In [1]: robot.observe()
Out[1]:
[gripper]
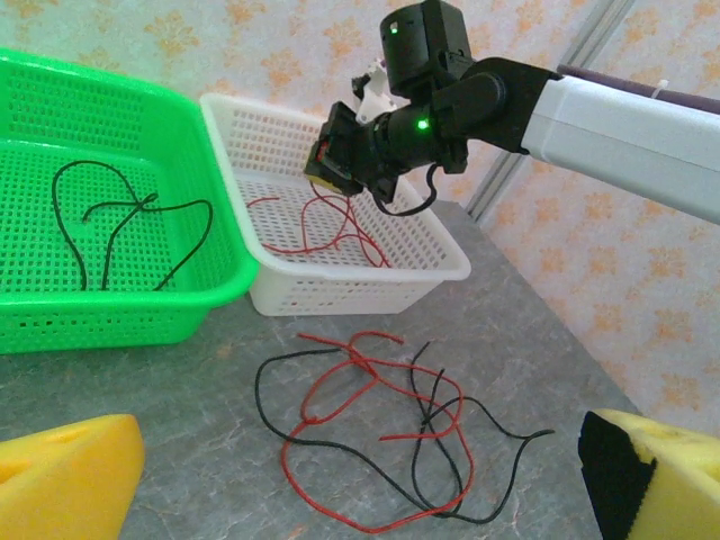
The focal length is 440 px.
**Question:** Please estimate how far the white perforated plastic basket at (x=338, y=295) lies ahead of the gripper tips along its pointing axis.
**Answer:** About 32.9 cm along the axis.

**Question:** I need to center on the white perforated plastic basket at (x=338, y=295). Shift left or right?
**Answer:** My answer: left.

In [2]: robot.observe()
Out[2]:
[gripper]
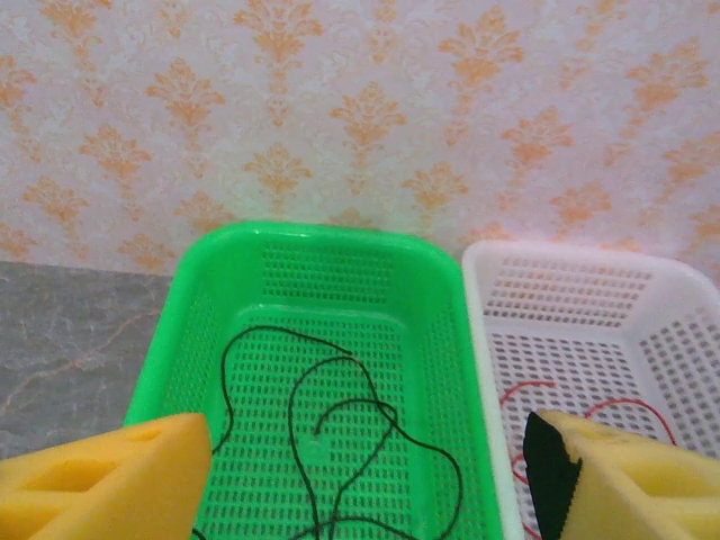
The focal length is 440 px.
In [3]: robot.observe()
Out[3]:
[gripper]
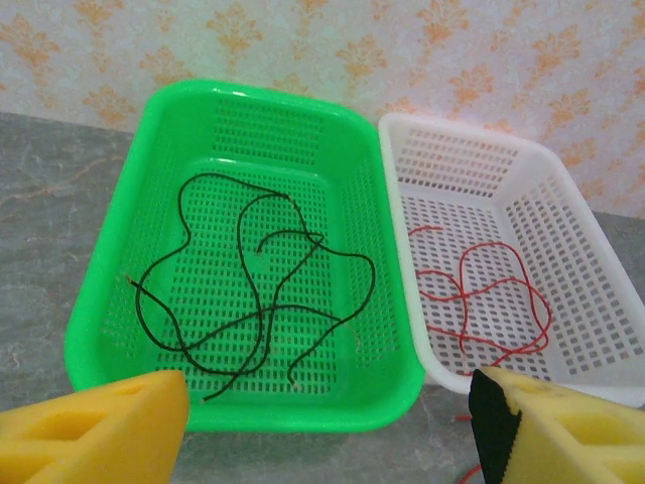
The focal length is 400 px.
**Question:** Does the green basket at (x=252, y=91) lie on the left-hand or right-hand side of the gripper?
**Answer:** My answer: left.

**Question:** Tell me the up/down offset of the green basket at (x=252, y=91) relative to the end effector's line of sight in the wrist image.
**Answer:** The green basket at (x=252, y=91) is 3.0 cm up.

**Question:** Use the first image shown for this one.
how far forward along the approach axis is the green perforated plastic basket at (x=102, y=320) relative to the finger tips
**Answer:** 19.9 cm ahead.

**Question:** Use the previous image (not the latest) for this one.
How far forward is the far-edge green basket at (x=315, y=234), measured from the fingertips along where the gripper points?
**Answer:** About 33.7 cm, forward only.

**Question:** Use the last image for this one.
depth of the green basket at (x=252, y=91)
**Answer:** About 46.7 cm from the camera.

